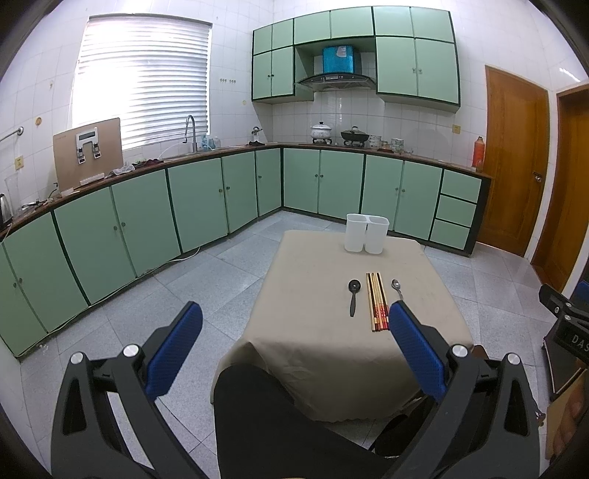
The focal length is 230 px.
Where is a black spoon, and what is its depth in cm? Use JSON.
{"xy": [354, 285], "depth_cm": 62.1}
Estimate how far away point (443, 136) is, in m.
1.837
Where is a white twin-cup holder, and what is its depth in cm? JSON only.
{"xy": [364, 230], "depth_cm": 77.2}
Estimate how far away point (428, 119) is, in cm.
184.7
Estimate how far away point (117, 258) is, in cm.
115.6
